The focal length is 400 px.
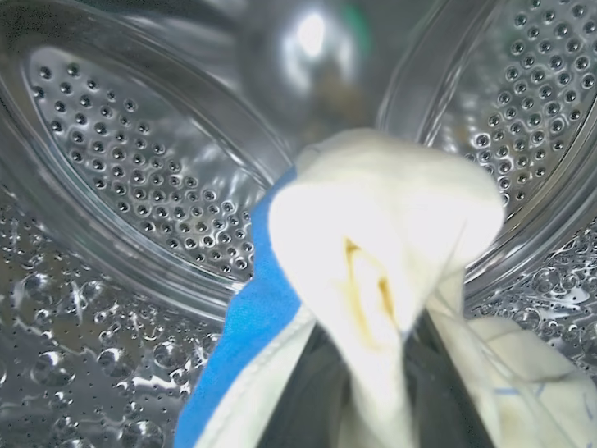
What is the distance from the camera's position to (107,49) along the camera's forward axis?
0.321 meters

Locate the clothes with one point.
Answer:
(383, 207)

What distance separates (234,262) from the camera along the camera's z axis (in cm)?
41.1

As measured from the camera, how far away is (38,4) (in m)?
0.302

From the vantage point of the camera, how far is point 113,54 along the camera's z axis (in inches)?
12.72

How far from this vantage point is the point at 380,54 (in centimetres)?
29.9

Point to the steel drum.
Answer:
[121, 199]
